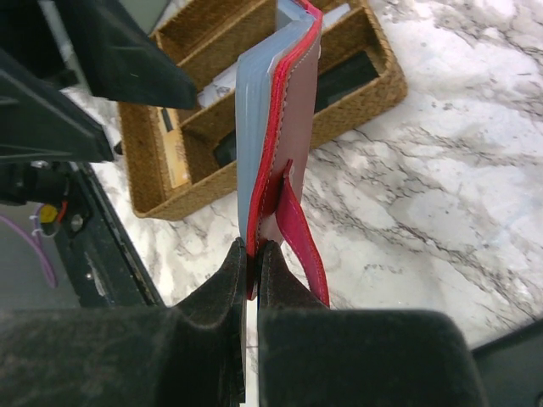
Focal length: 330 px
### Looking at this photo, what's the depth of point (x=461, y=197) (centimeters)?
Roughly 30.7 centimeters.

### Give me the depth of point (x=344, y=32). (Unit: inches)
Approximately 13.3 inches.

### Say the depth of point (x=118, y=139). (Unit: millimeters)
I'd estimate 572 millimeters.

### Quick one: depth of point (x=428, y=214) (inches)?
The depth is 12.5 inches.

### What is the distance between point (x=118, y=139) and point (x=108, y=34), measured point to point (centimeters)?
Roughly 45.0 centimeters.

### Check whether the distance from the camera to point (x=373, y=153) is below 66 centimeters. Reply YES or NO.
YES

